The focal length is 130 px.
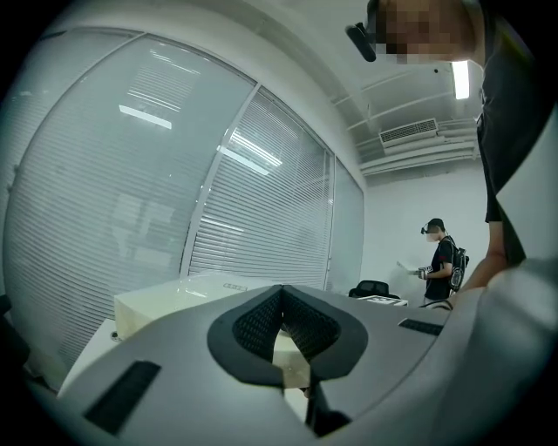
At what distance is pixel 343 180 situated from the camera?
4.741 ft

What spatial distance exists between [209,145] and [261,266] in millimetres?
683

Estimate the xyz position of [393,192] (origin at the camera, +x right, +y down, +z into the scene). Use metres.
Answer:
(1.883, -0.505, 1.753)

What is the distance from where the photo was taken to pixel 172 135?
0.425m

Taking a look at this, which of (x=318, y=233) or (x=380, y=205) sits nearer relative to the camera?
(x=318, y=233)

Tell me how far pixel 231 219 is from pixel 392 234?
215.1 centimetres

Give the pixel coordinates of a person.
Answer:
(439,260)

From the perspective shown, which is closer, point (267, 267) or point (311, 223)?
point (267, 267)

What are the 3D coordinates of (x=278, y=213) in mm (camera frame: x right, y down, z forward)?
(-8, -53, 798)

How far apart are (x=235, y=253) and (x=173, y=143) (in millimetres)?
588

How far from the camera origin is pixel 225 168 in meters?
0.598

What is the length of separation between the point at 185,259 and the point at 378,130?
116.06 inches

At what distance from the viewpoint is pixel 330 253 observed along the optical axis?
113.5cm

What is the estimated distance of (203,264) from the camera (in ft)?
1.682

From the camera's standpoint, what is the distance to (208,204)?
545mm

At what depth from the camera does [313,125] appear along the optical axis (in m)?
1.127

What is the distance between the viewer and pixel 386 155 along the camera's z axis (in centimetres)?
159.6

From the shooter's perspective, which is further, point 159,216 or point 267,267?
point 267,267
